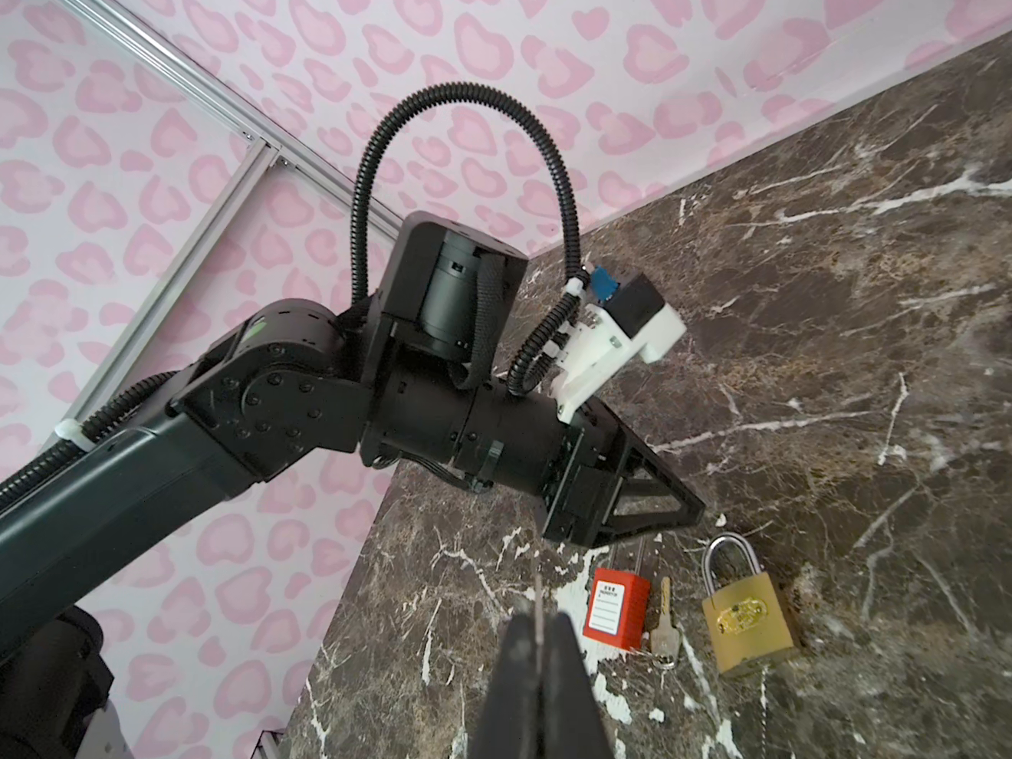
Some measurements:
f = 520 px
Viewed in portrait after an anticlockwise quarter-turn, does the brass padlock lie toward the top or bottom? top
If you stood opposite the camera facing the lens, which side is the brass padlock on, right or left? left
